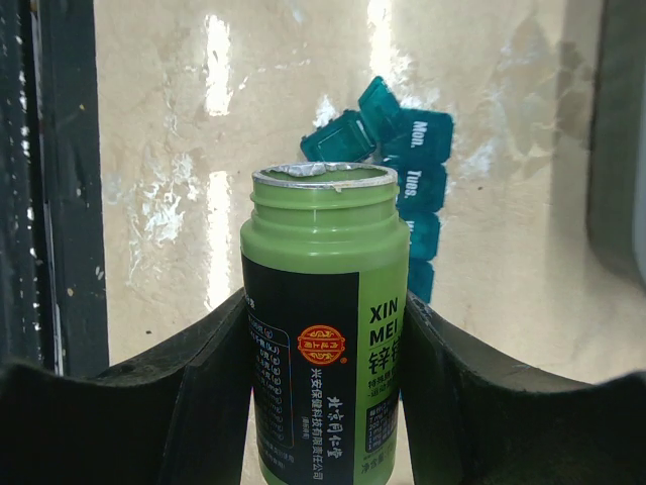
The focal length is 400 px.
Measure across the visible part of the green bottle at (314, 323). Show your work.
Actual size ≈ 4.3 cm
Edges: (249, 323), (402, 323)
Size in pixels = 402 − 249 = 153 px
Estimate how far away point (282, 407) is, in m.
0.112
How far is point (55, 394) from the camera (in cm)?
4.2
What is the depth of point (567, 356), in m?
0.267
